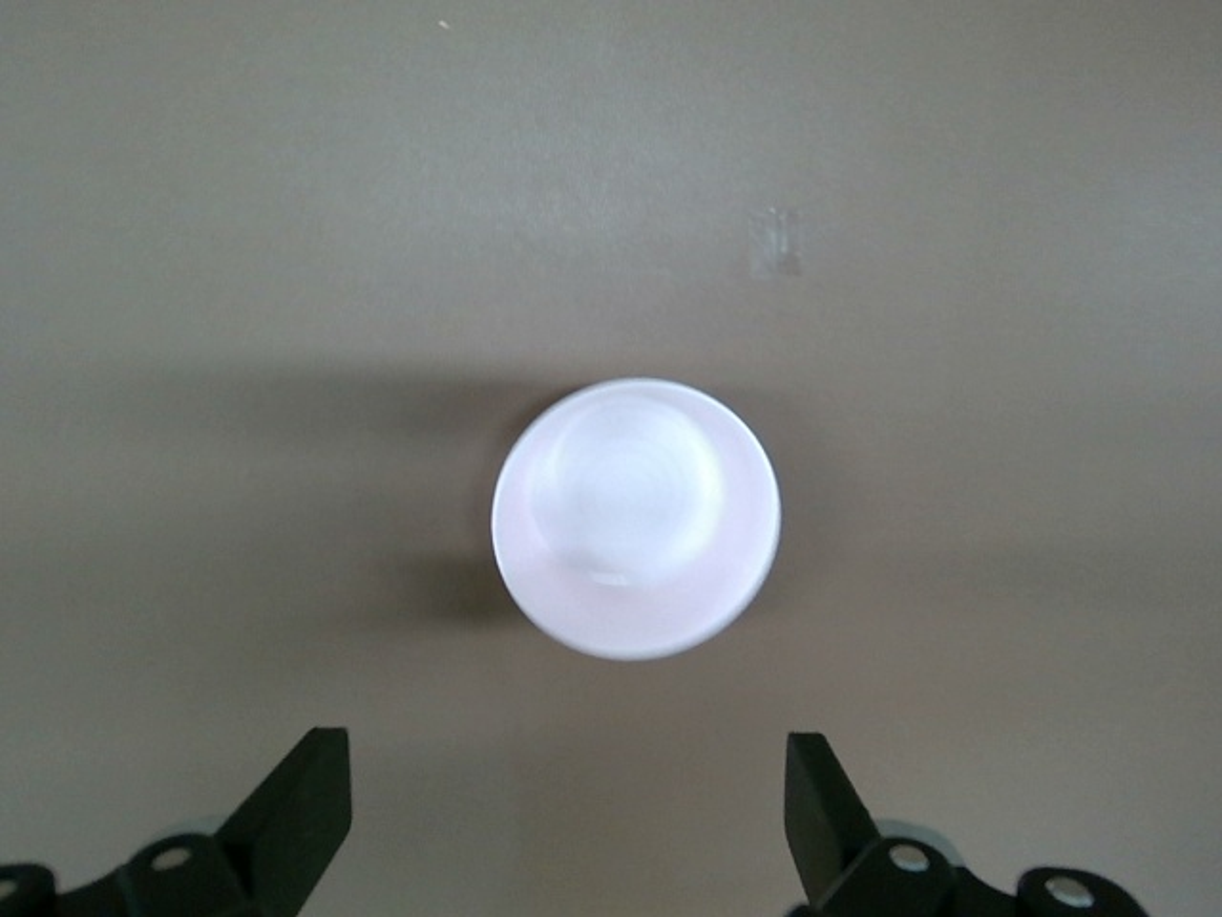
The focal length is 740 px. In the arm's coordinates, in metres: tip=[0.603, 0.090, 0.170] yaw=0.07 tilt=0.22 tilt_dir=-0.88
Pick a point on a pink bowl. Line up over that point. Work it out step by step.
Pink bowl: pixel (636, 516)
Spot straight below the gripper: (543, 503)
Error right in the picture ≈ 0.042 m
Error up in the picture ≈ -0.009 m
Picture right, in the arm's axes = (cos(yaw), sin(yaw)) = (cos(0.07), sin(0.07)) = (0.998, 0.070)
Picture up, in the arm's axes = (-sin(yaw), cos(yaw)) = (-0.070, 0.998)
Move = error right × picture right + error up × picture up = 0.042 × (0.998, 0.070) + (-0.009) × (-0.070, 0.998) = (0.043, -0.006) m
Goal = tip + move = (0.603, 0.090) + (0.043, -0.006) = (0.646, 0.084) m
Length of the move = √(0.043² + (-0.006)²) = 0.043 m
Lined up before moving (within 0.02 m)? 0.043 ≥ 0.02, so no
